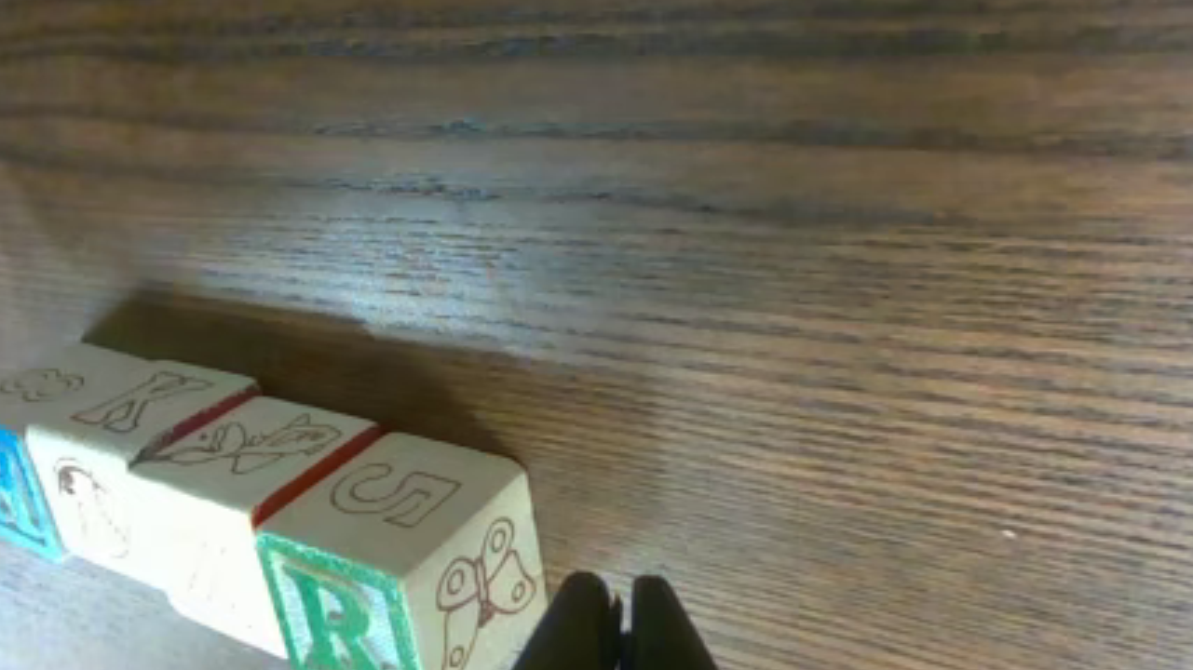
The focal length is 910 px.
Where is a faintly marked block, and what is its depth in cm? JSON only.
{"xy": [400, 554], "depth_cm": 12.5}
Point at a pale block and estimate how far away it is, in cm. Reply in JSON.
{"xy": [177, 397], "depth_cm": 16.6}
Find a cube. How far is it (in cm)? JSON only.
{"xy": [82, 372], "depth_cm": 18.2}
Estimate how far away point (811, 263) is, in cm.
10.8
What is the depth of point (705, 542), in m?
0.132
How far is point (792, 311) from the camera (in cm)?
11.2
